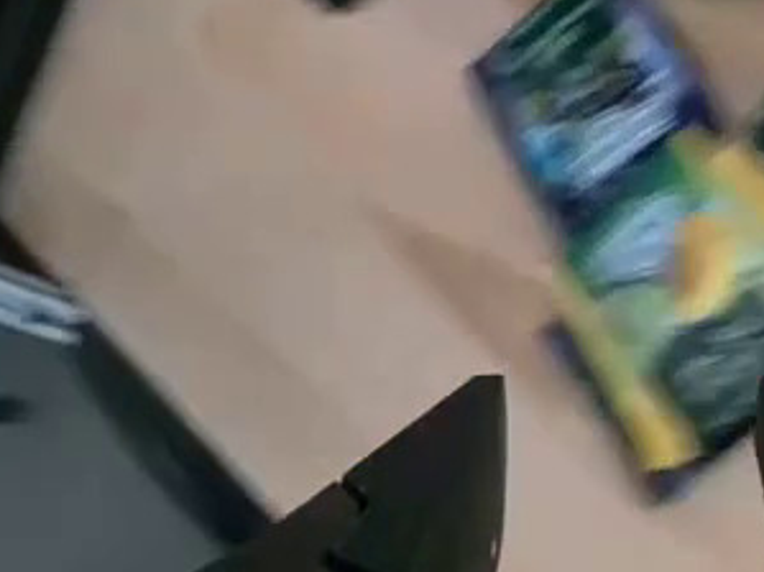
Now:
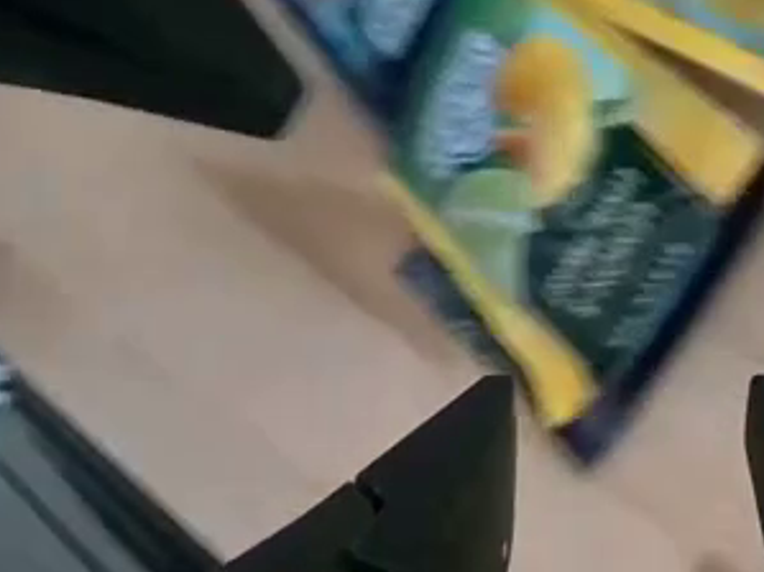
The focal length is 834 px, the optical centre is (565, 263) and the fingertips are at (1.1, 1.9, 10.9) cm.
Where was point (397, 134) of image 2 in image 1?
[577, 242]
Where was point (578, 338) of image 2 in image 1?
[688, 415]
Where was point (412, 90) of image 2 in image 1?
[599, 217]
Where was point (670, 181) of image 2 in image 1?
out of view
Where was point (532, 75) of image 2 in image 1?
[695, 237]
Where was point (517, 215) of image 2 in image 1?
[659, 323]
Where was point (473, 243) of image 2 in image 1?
[618, 333]
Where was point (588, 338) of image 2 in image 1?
[701, 417]
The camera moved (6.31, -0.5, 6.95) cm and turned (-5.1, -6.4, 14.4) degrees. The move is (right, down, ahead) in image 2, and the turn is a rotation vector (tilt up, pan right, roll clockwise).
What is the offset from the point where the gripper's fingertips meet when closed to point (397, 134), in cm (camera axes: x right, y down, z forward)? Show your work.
In image 1: (577, 242)
Lens distortion: small
With the camera's turn undone = (577, 242) rotated by (5.1, 6.4, -14.4) degrees = (655, 153)
Disparity in x = 655 - 397 = 258 px
Pixels from centre = 655 - 565 = 90 px
Depth = (focal length * move right - pixels from centre * move ahead) / disparity = (834 * 6.31 - 90 * 6.95) / 258 = (5262.54 - 625.5) / 258 = 4637.04 / 258 = 18.0 cm
Right of the camera = (x - centre x) * depth / focal length = (397 - 565) * 18.0 / 834 = -3.6 cm
Down from the camera = (y - centre y) * depth / focal length = (134 - 263) * 18.0 / 834 = -2.8 cm
Offset = (right, down, depth) - fingertips = (-3.6, -2.8, 18.0) - (1.1, 1.9, 10.9) = (-4.7, -4.7, 7.1) cm
Would the fingertips close on that exact spot? no
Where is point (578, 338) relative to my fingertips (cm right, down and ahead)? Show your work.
In image 1: (688, 415)
Lens distortion: small
With the camera's turn undone = (688, 415) rotated by (5.1, 6.4, -14.4) degrees = (808, 295)
Disparity in x = 808 - 578 = 230 px
Pixels from centre = 808 - 565 = 243 px
Depth = (focal length * move right - pixels from centre * move ahead) / disparity = (834 * 6.31 - 243 * 6.95) / 230 = (5262.54 - 1688.85) / 230 = 3573.69 / 230 = 15.5 cm
Right of the camera = (x - centre x) * depth / focal length = (578 - 565) * 15.5 / 834 = 0.2 cm
Down from the camera = (y - centre y) * depth / focal length = (338 - 263) * 15.5 / 834 = 1.4 cm
Offset = (right, down, depth) - fingertips = (0.2, 1.4, 15.5) - (1.1, 1.9, 10.9) = (-0.9, -0.5, 4.6) cm
Would the fingertips close on that exact spot? no
